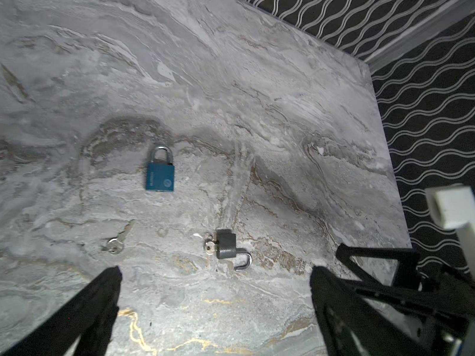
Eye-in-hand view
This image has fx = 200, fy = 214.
Q: Gripper fingertips to the loose key at (118, 242), straight line: at most 0.45m? Yes or no?
A: yes
Q: To be placed on the loose key at (118, 242), does the shut blue padlock at (160, 177) have to go down or up in the frame?
A: down
Q: Which side should the gripper move toward to increase its distance from the shut blue padlock at (160, 177)?
A: right
